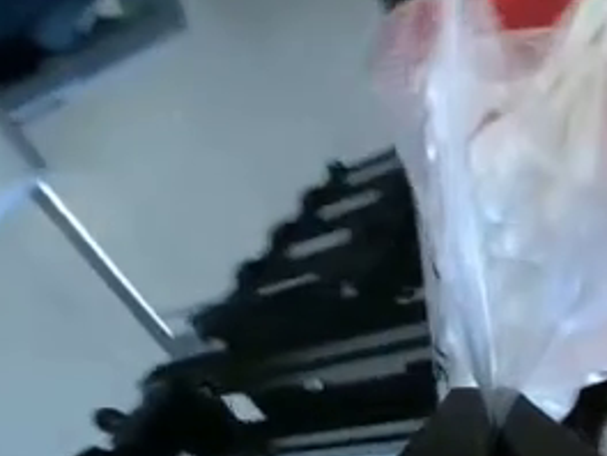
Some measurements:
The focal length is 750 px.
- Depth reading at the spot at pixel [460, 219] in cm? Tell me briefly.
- Looks like 10.3 centimeters.
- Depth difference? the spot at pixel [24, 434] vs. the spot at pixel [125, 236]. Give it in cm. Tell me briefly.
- It's 74.5 centimeters farther away.
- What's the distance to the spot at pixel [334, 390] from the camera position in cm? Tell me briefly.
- Looks like 37.6 centimeters.
